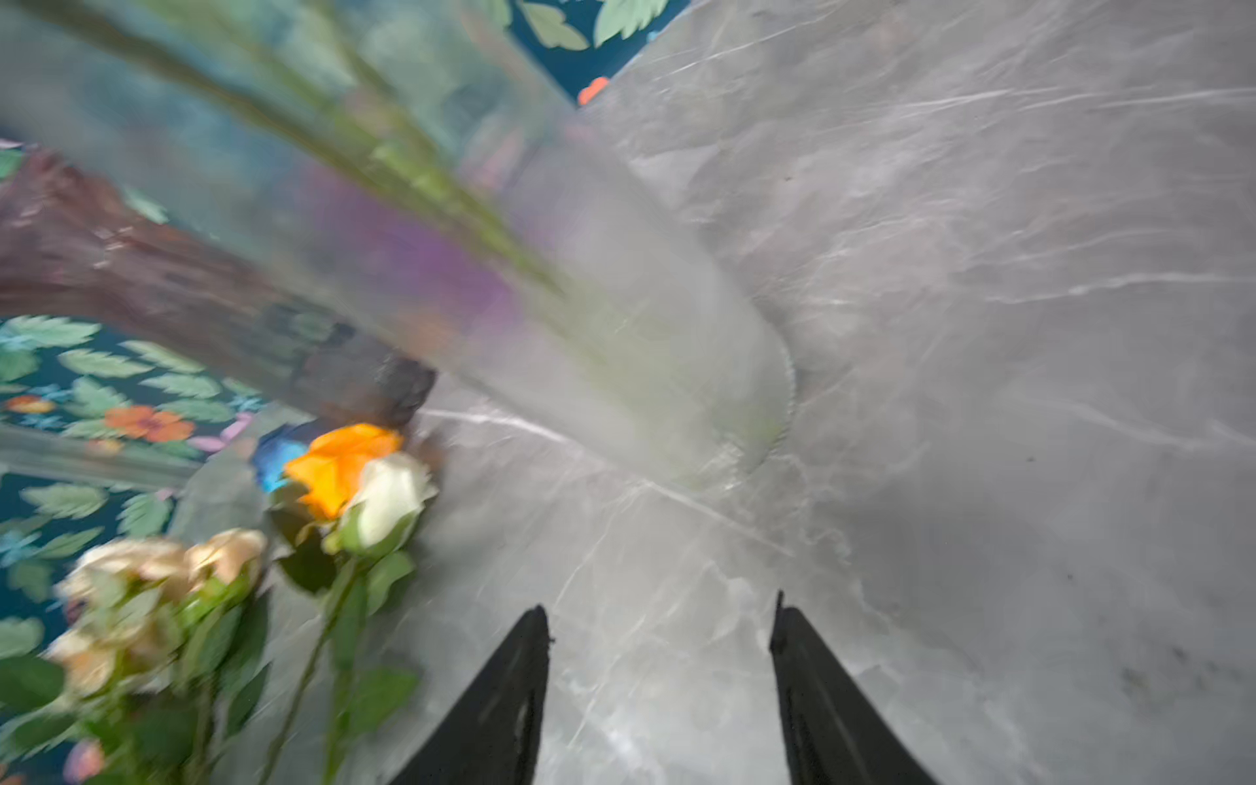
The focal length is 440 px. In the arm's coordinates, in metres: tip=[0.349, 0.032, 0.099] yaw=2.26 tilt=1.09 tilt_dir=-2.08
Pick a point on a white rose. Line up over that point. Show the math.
White rose: at (392, 497)
Going straight down, the gripper lands at: (790, 634)
Error right in the image ≈ -0.232 m
Error up in the image ≈ 0.073 m
Image right, in the arm's axes = (cos(yaw), sin(yaw)) = (cos(2.26), sin(2.26)) = (-0.636, 0.772)
Image up, in the arm's axes = (-sin(yaw), cos(yaw)) = (-0.772, -0.636)
Move = error right × image right + error up × image up = -0.232 × (-0.636, 0.772) + 0.073 × (-0.772, -0.636) = (0.091, -0.226) m
Target = tip + move = (0.349, 0.032) + (0.091, -0.226) = (0.440, -0.194) m
Length of the move = √(0.091² + (-0.226)²) = 0.244 m
Lined up to begin with (within 0.02 m)? 0.244 ≥ 0.02, so no
